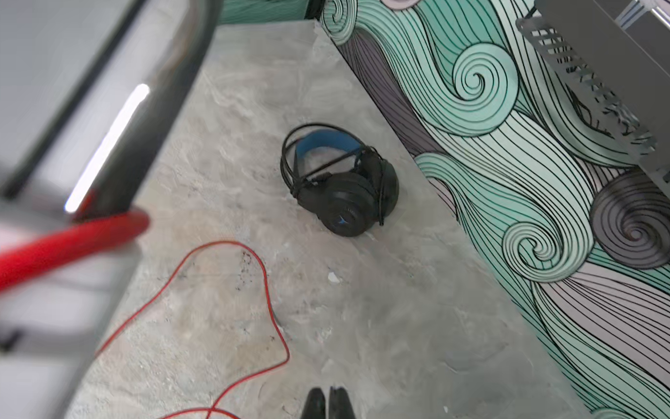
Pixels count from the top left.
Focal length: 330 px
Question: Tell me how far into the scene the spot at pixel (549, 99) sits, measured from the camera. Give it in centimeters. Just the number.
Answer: 52.8

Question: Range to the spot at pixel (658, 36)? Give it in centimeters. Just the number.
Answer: 38.5

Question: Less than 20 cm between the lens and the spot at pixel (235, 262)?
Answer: Nope

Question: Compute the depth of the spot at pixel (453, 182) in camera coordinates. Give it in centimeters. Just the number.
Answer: 69.9

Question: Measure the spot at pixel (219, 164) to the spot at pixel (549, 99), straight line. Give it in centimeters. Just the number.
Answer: 53.6

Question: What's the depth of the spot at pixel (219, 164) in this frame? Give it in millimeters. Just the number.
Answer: 550

